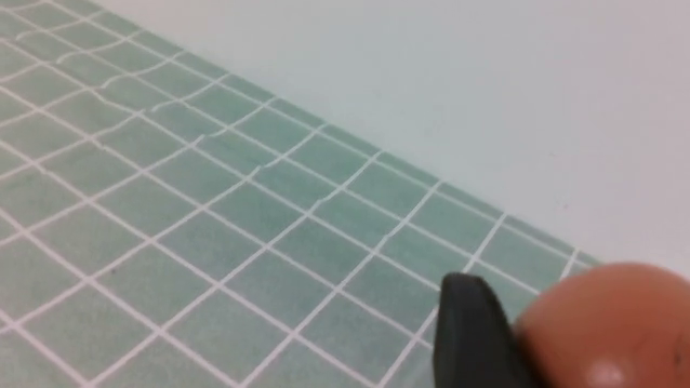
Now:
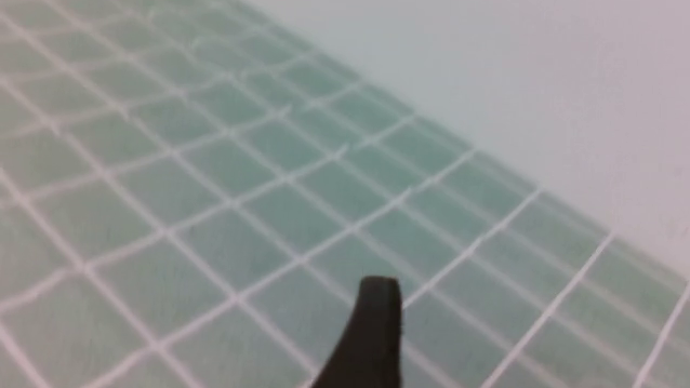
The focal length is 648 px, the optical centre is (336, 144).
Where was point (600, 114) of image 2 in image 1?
[482, 108]
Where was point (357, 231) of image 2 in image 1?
[271, 248]
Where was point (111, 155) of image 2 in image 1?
[31, 212]
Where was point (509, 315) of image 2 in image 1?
[412, 304]
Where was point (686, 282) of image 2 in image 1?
[573, 247]
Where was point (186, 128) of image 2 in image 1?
[102, 173]
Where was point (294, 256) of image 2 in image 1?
[212, 282]
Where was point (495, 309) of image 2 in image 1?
[399, 301]
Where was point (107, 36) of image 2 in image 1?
[19, 91]
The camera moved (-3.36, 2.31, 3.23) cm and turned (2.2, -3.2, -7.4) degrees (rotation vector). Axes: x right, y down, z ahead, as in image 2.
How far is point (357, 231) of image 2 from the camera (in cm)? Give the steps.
In image 1: (271, 248)
Lens distortion: small
Without the rotation = (271, 248) rotated by (-2.2, 3.2, 7.4) degrees = (293, 266)
Disparity in x = 293 - 357 = -64 px
Pixels from centre = 293 - 336 = -43 px
Depth = (focal length * move right - pixels from centre * move ahead) / disparity = (648 * (-3.36) - (-43) * 3.23) / (-64) = (-2177.28 - (-138.89)) / (-64) = -2038.39 / (-64) = 31.8 cm
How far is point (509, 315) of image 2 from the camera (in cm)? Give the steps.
In image 1: (412, 304)
Lens distortion: small
Without the rotation = (412, 304) rotated by (-2.2, 3.2, 7.4) degrees = (427, 343)
Disparity in x = 427 - 509 = -82 px
Pixels from centre = 427 - 336 = 91 px
Depth = (focal length * move right - pixels from centre * move ahead) / disparity = (648 * (-3.36) - 91 * 3.23) / (-82) = (-2177.28 - 293.93) / (-82) = -2471.21 / (-82) = 30.1 cm
